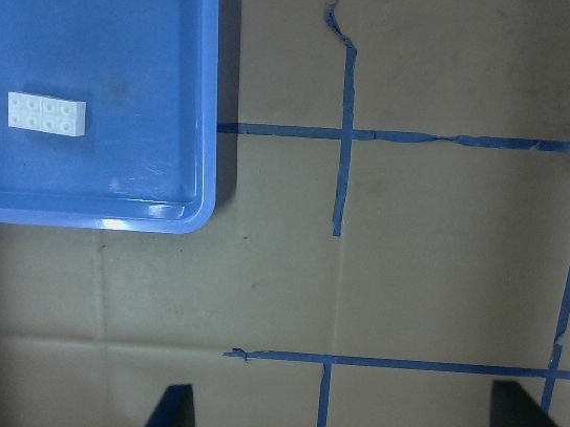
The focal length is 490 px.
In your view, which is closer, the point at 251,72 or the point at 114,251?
the point at 251,72

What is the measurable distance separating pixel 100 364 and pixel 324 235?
0.290m

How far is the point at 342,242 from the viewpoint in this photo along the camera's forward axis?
48.9 cm

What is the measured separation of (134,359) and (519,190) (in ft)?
1.444

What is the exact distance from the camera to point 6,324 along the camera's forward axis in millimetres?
543

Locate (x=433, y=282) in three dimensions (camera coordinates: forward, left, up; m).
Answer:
(0.492, -0.152, -0.071)

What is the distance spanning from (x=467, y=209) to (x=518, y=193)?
50 millimetres

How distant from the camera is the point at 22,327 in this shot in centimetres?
54.3

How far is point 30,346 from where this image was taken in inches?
21.57

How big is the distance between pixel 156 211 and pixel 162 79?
0.127 meters

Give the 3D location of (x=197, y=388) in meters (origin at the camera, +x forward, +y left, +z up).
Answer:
(0.544, 0.097, -0.195)

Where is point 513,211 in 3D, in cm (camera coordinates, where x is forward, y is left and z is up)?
(46.7, -22.5, 0.2)

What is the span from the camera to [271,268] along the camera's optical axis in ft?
1.648

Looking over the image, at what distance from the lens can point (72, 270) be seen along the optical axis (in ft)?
1.707

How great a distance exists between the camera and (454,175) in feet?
1.519

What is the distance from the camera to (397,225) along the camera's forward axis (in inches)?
18.90

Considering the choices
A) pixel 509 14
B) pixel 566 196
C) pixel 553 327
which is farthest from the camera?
pixel 553 327

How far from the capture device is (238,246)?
0.499 meters

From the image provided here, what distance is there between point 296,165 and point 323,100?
2.64 inches

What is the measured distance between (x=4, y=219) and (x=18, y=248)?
5.1 centimetres

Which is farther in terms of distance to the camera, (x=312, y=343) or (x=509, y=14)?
(x=312, y=343)

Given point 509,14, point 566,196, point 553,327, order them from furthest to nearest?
point 553,327
point 566,196
point 509,14

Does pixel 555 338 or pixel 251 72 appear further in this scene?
pixel 555 338
